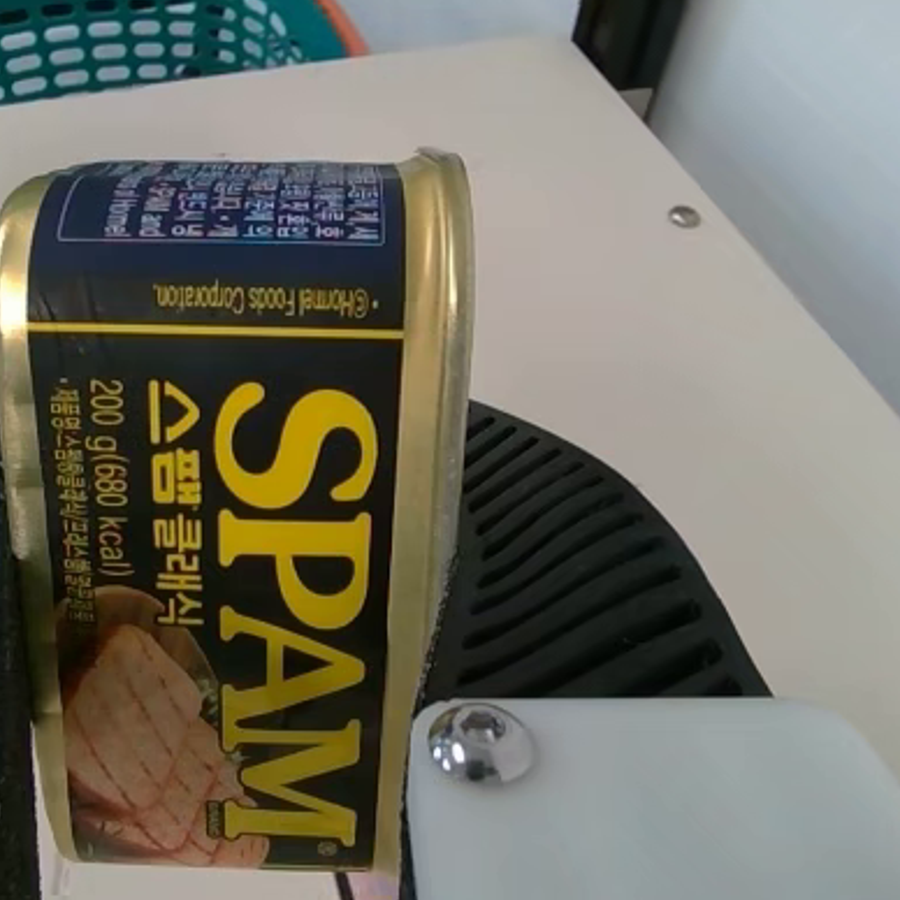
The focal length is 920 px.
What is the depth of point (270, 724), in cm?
9.8
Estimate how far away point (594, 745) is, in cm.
6.2
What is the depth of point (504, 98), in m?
0.49
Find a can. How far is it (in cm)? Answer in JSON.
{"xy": [237, 337], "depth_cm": 8.5}
